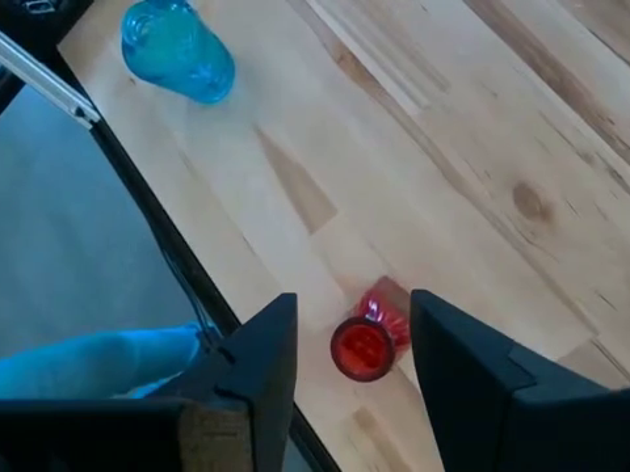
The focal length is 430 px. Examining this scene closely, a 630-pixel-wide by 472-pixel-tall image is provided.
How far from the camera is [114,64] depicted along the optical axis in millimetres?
444

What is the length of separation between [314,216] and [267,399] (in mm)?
306

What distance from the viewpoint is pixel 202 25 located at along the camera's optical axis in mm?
340

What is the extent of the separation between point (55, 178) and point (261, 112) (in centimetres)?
152.2

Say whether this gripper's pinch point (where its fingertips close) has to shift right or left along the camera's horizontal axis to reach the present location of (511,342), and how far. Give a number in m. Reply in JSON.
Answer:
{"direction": "right", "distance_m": 0.025}

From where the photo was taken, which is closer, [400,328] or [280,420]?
[280,420]

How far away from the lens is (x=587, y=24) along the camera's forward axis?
1.009 feet

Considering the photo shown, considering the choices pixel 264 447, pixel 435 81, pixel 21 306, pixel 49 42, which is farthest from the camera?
pixel 21 306

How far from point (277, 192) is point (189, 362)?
86.9 cm

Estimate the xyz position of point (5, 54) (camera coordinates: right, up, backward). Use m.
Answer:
(-0.296, 0.174, -0.403)

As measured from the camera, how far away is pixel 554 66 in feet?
1.029

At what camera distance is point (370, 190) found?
1.162 ft

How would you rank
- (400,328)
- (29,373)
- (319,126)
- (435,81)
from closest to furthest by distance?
(400,328) → (435,81) → (319,126) → (29,373)

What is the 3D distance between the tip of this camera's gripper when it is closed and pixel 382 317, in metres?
0.167

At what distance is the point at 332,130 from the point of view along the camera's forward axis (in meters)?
0.366

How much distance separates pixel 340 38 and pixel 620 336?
1.034ft

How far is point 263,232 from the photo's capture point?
384 millimetres

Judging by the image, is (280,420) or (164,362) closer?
(280,420)

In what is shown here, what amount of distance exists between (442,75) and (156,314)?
51.63 inches

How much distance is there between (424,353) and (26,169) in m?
1.948

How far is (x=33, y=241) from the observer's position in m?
1.617

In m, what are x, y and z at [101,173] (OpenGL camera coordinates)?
(-0.764, 0.224, -1.519)

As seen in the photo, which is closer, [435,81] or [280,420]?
[280,420]

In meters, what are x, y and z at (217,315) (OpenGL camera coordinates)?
(-0.091, -0.074, -0.396)

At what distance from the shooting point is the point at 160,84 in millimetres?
344

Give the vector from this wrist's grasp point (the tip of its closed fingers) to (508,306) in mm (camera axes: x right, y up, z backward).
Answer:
(135, -34, -210)

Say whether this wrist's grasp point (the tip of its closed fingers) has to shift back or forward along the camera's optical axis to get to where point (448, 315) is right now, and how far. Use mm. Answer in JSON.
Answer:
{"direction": "back", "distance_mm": 20}
